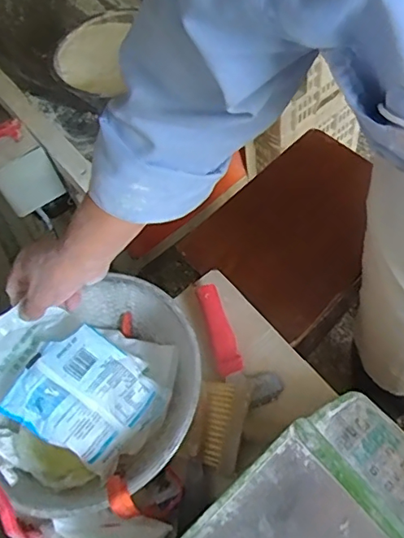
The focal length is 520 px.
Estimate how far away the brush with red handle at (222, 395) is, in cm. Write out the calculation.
Opposite edges: (215, 285), (222, 476)
Physical size ≈ 22.7 cm
Apparent size = √((222 - 215)² + (476 - 285)²) = 191 px
Depth = focal length · physical size / apparent size = 520 · 22.7 / 191 = 61.8 cm
